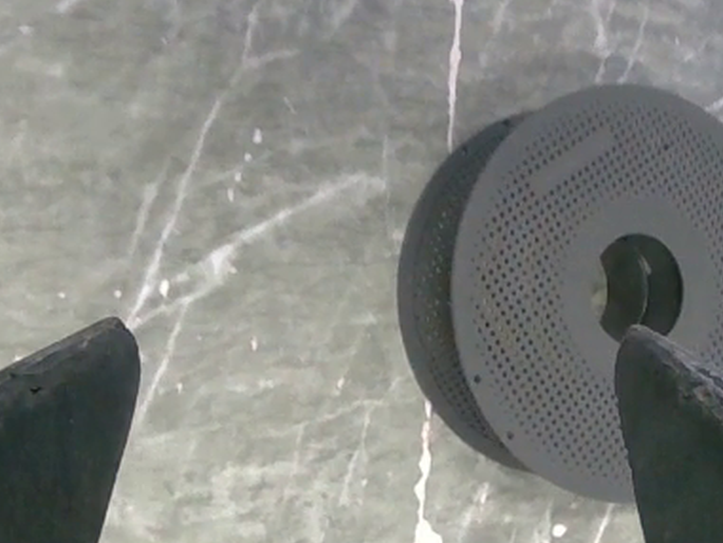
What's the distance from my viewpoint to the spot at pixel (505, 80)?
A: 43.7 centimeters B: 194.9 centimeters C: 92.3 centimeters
A: 43.7 centimeters
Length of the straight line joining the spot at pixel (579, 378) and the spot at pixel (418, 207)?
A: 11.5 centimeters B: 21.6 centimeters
A: 11.5 centimeters
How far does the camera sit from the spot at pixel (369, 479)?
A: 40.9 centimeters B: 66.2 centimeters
A: 40.9 centimeters
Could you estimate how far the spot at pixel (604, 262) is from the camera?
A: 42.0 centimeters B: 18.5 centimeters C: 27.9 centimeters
A: 42.0 centimeters
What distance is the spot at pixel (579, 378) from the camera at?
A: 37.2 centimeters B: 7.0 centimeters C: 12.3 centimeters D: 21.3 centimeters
A: 37.2 centimeters
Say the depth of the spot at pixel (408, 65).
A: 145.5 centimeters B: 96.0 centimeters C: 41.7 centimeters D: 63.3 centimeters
C: 41.7 centimeters
